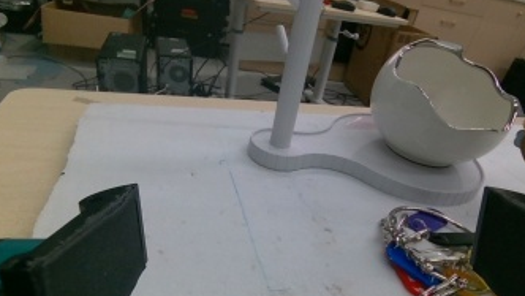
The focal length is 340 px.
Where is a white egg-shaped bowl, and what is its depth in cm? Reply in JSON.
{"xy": [423, 110], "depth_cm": 30.0}
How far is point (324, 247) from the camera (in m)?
0.245
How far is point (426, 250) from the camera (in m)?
0.255
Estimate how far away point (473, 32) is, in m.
2.700
